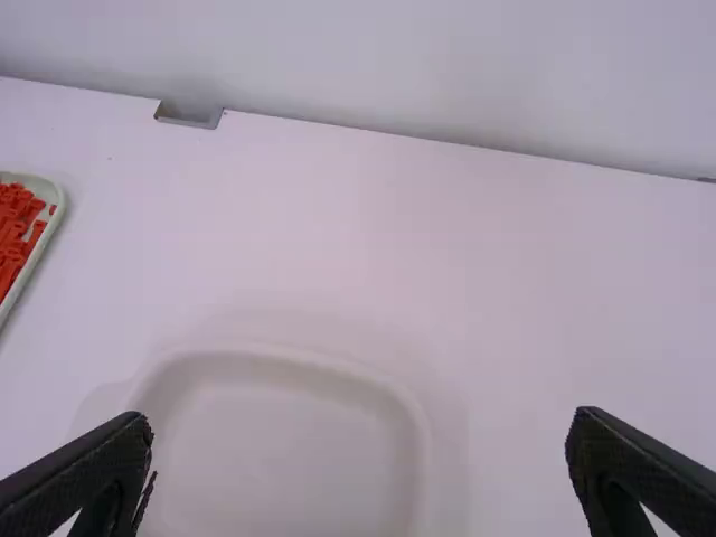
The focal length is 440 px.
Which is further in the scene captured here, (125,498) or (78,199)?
(78,199)

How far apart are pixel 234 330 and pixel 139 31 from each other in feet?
1.007

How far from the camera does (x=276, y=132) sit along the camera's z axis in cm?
44.8

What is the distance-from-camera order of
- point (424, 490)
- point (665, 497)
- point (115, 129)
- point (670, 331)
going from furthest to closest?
point (115, 129) → point (670, 331) → point (424, 490) → point (665, 497)

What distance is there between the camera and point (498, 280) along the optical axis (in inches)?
15.10

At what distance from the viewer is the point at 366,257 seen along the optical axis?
1.255 feet

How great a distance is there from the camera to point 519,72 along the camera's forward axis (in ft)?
1.343

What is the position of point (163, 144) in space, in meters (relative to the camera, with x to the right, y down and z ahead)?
(-0.190, -0.125, 0.424)

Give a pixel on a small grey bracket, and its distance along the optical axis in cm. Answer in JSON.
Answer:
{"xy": [185, 115], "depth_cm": 45.9}

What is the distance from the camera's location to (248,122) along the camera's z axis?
1.481ft

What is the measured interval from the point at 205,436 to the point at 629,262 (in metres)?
0.394

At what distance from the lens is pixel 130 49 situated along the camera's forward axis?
1.413ft

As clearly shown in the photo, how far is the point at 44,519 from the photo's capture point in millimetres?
65

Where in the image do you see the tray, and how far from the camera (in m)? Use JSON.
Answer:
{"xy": [48, 218], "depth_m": 0.365}

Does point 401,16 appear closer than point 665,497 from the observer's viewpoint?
No

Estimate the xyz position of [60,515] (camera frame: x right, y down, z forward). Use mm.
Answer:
(-47, 38, 68)

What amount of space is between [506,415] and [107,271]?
1.084ft

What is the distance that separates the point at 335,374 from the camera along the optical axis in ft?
0.975

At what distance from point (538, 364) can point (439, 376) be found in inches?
3.27
